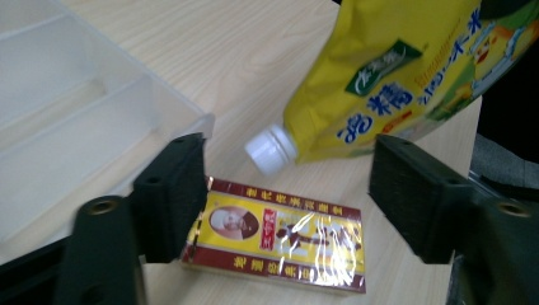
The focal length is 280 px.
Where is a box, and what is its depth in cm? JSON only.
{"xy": [268, 234], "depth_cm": 18.4}
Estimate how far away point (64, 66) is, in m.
0.21
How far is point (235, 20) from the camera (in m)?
0.34
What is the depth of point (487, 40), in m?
0.15
